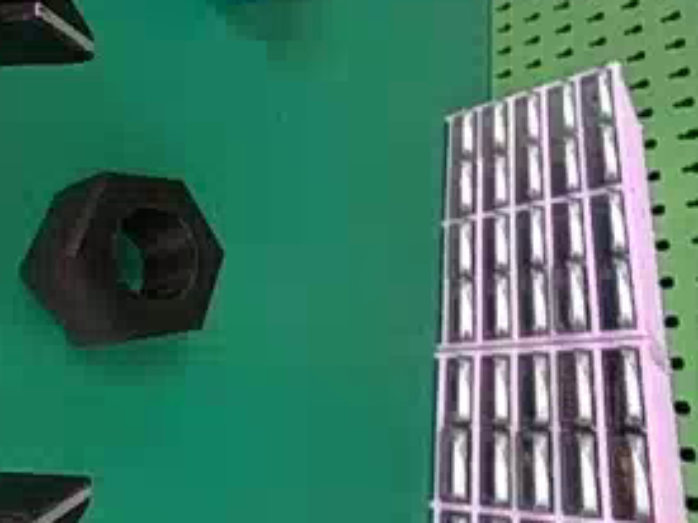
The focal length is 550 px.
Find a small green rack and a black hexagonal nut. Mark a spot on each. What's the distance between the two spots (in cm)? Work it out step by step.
Small green rack: at (640, 13), depth ≈ 80.9 cm
Black hexagonal nut: at (143, 206), depth ≈ 28.8 cm
Gap across the image ≈ 63.6 cm
Depth gap = 80.9 − 28.8 = 52.1 cm
Straight-line distance = √(gap across the image² + depth gap²) = √(63.6² + 52.1²) = 82.2 cm
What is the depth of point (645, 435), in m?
0.484
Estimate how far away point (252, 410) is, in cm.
40.0
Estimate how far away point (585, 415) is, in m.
0.515
